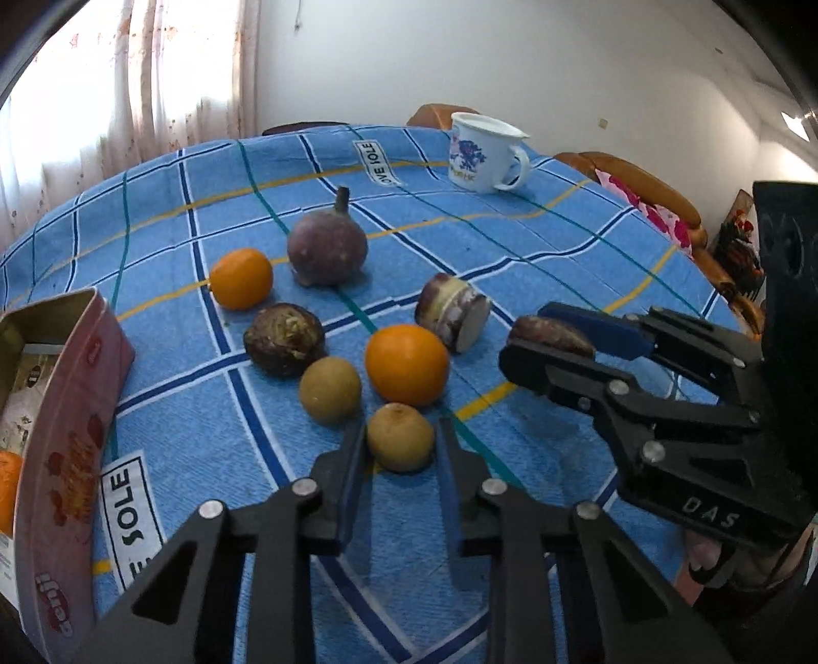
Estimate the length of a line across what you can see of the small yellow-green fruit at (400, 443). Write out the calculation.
Real span ≈ 2.6 cm
Endpoints: (400, 403), (400, 472)
Span in pixels = 472 − 403 = 69 px
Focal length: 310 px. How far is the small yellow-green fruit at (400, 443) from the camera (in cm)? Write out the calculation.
Distance from the camera = focal length × real span / span in pixels = 310 × 2.6 / 69 = 11.7 cm
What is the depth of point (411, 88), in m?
1.685
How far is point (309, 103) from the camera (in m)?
1.713
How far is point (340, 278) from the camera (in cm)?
18.1
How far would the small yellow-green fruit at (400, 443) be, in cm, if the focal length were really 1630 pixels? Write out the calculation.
Distance from the camera = focal length × real span / span in pixels = 1630 × 2.6 / 69 = 61.4 cm
